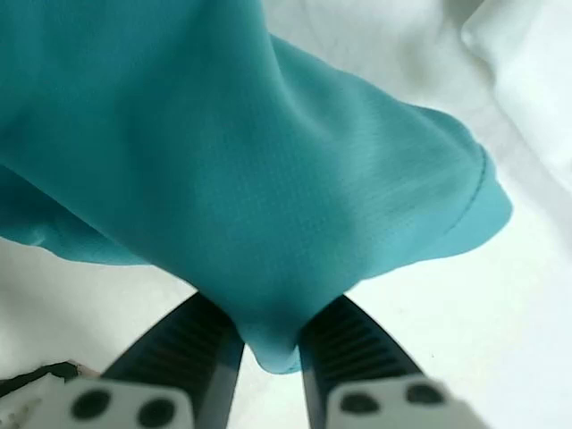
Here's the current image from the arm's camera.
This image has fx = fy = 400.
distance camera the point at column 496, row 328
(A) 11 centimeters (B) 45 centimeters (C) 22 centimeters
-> C
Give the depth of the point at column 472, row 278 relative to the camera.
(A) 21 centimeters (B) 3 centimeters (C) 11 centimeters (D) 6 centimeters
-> A
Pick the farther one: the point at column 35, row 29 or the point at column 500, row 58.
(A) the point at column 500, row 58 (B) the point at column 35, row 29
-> A
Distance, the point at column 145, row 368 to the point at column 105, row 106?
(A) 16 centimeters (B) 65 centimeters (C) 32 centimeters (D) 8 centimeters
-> D
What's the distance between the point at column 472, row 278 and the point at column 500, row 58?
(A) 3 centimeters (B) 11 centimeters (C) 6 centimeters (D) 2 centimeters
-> B
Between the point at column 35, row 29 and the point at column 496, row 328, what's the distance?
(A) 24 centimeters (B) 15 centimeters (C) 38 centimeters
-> A
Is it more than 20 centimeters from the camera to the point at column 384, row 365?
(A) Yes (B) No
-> B
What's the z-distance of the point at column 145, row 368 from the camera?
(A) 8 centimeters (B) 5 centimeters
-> A
